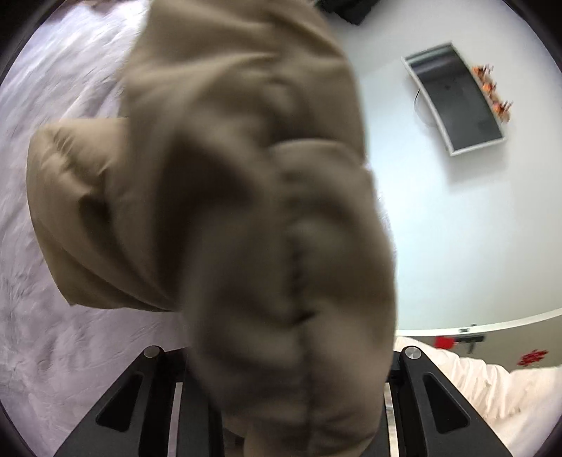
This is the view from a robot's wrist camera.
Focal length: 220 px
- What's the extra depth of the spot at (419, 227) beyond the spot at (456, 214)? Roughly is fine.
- 19 centimetres
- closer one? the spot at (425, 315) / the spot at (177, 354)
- The spot at (177, 354)
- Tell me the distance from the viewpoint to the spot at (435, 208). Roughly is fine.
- 103 centimetres
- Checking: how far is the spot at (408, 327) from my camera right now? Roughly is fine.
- 124 centimetres
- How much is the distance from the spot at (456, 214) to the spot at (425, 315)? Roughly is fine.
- 67 centimetres
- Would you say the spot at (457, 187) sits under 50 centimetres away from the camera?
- No
